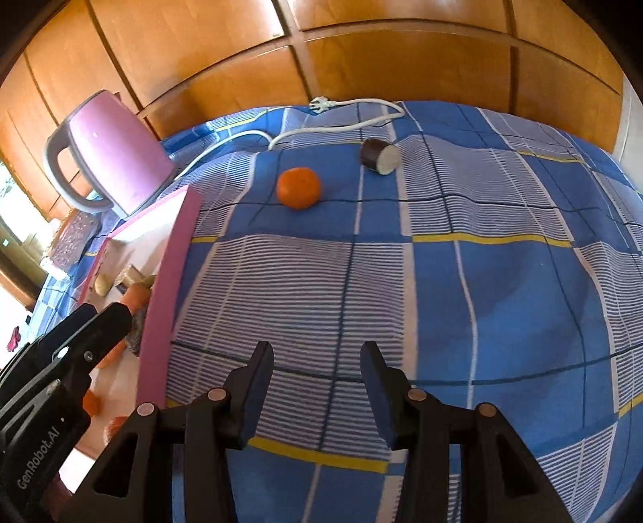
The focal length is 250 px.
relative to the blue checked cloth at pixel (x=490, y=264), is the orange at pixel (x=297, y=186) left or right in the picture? left
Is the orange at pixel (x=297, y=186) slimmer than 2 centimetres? no
